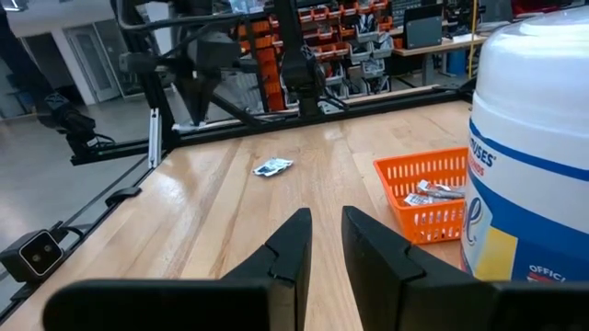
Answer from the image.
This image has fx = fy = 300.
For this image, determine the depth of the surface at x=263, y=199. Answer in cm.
45.4 cm
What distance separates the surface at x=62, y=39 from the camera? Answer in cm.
425.4 cm
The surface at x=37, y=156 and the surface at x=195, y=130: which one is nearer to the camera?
The surface at x=195, y=130
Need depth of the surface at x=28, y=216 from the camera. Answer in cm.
251.4 cm
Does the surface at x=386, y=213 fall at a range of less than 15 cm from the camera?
No
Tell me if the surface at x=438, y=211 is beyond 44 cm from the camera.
No
